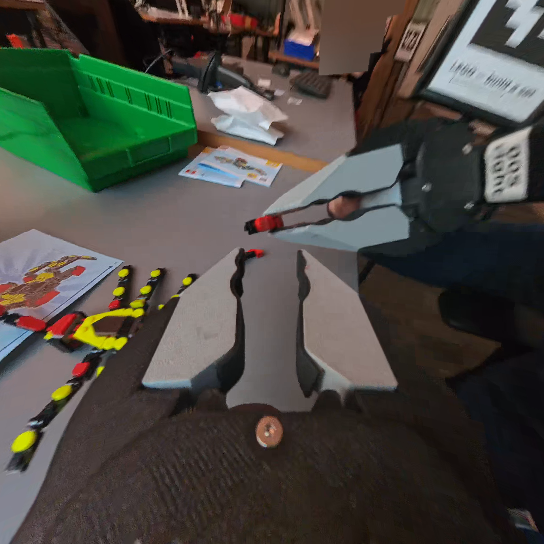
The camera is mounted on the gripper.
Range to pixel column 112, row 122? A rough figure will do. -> 46 cm
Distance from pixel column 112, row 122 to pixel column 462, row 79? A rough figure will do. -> 71 cm
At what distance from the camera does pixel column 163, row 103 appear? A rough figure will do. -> 39 cm
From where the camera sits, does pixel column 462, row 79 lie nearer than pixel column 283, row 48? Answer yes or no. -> Yes
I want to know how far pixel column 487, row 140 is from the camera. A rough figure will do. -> 16 cm
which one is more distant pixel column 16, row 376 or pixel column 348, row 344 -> Pixel column 16, row 376
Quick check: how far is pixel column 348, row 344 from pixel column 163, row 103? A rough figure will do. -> 50 cm
